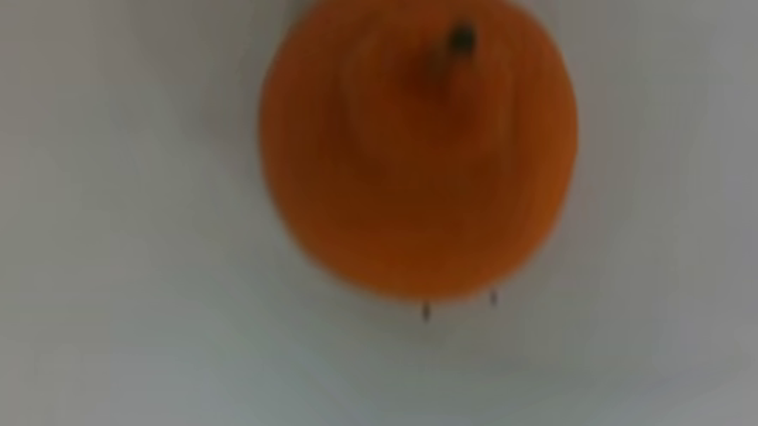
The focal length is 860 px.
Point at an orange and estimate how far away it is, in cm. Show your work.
Pixel: (418, 141)
Opposite edges: (261, 151), (575, 151)
Span in the image = 575 - 261 = 314 px
Real span: about 9.1 cm
Distance = focal length * real span / span in the image = 860 * 9.1 / 314 = 24.9 cm
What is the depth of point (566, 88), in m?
0.25
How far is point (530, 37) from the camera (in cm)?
24.7
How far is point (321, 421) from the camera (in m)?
0.27
